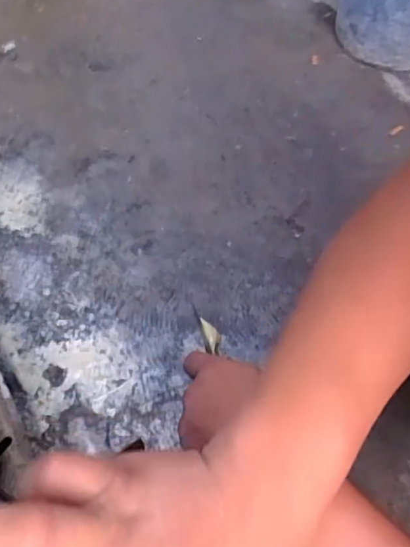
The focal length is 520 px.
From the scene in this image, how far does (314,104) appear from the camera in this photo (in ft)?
3.50

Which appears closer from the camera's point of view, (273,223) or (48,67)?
(273,223)

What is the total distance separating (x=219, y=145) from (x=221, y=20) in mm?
458

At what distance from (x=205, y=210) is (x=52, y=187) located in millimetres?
293

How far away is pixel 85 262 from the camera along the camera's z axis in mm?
919

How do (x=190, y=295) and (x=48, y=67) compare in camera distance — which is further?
(x=48, y=67)

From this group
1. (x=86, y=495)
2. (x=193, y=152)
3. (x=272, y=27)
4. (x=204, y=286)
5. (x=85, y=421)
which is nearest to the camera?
(x=86, y=495)

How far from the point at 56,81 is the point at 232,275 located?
60.5 cm

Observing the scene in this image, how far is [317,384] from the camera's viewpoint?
10.38 inches

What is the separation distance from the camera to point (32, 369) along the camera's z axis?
0.83m

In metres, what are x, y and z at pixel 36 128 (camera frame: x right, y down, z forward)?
(-0.350, -0.303, 1.093)

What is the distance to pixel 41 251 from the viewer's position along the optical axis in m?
0.94

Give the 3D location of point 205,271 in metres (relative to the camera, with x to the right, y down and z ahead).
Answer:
(0.003, -0.006, 0.908)

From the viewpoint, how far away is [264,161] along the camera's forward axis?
1009mm

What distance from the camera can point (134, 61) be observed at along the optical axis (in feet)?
3.87

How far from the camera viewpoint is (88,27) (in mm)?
1167

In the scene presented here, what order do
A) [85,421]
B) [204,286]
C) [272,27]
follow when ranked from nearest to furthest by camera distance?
[85,421] < [204,286] < [272,27]

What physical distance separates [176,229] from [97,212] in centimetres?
14.8

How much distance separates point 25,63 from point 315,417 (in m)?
1.11

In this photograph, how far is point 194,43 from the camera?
1.20 m

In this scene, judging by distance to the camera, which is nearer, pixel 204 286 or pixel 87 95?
pixel 204 286

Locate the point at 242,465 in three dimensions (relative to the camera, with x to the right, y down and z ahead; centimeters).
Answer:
(1.7, 8.5, 24.4)

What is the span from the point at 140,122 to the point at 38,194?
9.99 inches
